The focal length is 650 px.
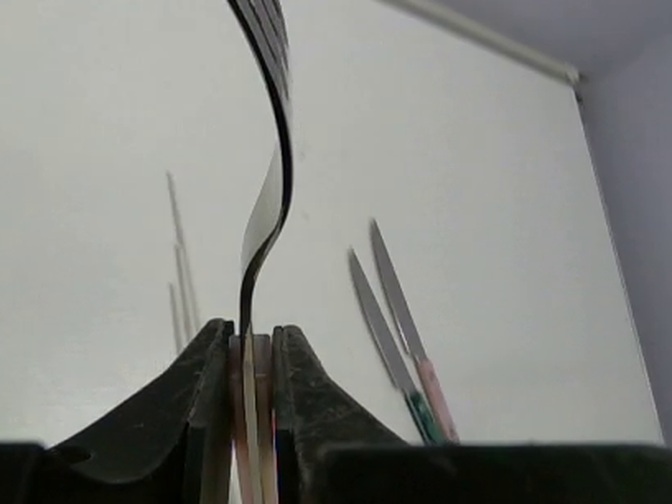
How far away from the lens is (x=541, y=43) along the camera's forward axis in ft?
2.659

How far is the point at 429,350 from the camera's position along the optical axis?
52.4 cm

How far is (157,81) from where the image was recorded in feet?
1.435

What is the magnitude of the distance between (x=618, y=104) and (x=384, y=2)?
38.5 cm

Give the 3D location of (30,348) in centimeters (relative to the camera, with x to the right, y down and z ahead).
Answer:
(-16.3, 5.1, 32.9)

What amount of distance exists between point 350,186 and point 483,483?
0.496m

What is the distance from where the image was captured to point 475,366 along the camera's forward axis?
0.554 meters

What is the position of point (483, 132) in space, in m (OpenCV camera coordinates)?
(0.149, -0.122, 0.676)

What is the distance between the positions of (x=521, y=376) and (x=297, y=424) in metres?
0.540

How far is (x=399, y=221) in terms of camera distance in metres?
0.550

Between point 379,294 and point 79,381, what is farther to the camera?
point 379,294

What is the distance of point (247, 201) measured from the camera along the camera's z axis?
455mm

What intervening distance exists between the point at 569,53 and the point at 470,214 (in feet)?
1.163

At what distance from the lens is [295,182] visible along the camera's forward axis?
489 millimetres

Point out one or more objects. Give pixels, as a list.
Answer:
- fork (270,74)

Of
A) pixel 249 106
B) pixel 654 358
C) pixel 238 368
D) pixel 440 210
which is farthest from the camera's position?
pixel 654 358

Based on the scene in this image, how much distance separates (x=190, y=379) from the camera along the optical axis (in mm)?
103
